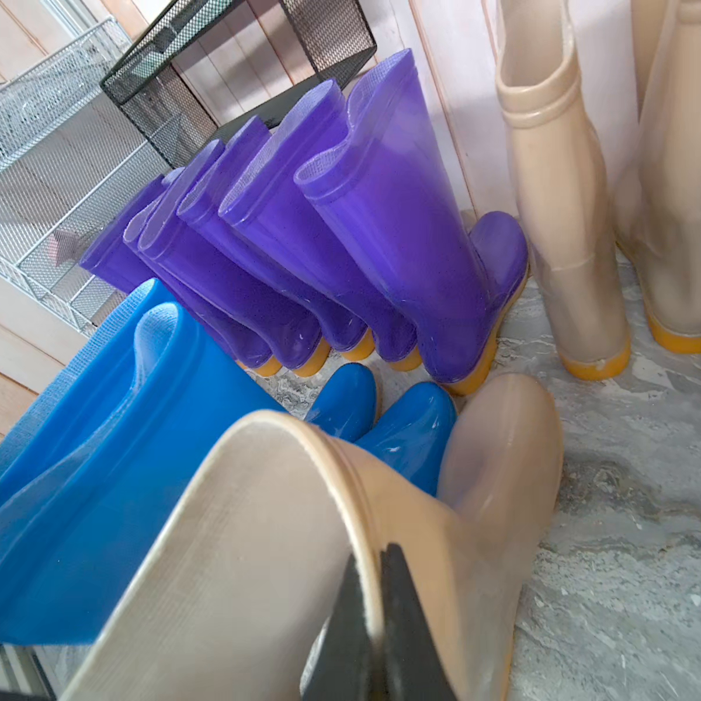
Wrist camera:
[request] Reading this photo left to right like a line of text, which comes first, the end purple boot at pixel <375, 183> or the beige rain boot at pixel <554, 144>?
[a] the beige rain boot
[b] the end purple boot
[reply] b
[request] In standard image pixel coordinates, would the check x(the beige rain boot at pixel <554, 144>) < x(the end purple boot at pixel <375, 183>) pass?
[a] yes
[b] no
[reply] b
